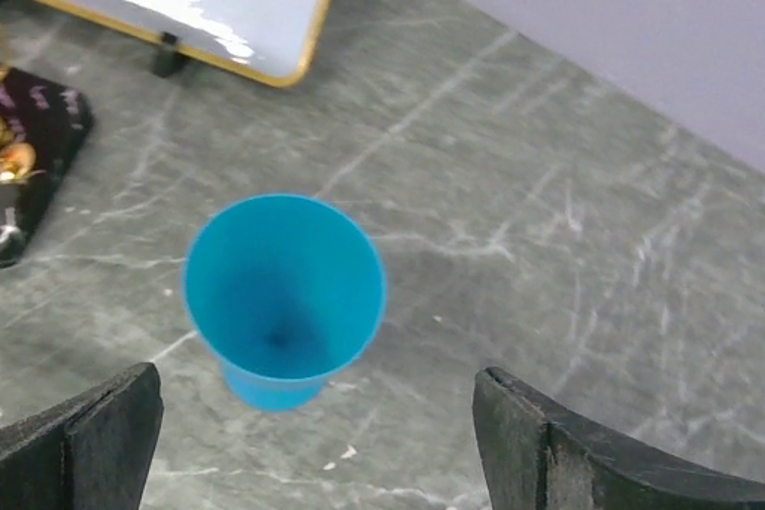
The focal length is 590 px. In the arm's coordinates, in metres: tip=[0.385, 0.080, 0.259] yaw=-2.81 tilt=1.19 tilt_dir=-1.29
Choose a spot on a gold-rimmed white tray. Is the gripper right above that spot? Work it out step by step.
Gold-rimmed white tray: at (243, 12)
Going straight down, the gripper lands at: (289, 443)
Offset right in the image ≈ -0.044 m
Offset up in the image ≈ 0.299 m
Image right, in the arm's axes = (cos(yaw), sin(yaw)) = (cos(-2.81), sin(-2.81)) = (-0.946, -0.326)
Image up, in the arm's axes = (-sin(yaw), cos(yaw)) = (0.326, -0.946)
Move = offset right · image right + offset up · image up = -0.044 · (-0.946, -0.326) + 0.299 · (0.326, -0.946) = (0.139, -0.269) m
Goal = tip + move = (0.385, 0.080) + (0.139, -0.269) = (0.524, -0.189) m
Length of the move = √(0.139² + (-0.269)²) = 0.303 m
Lined up (within 0.02 m)? 0.303 ≥ 0.02, so no
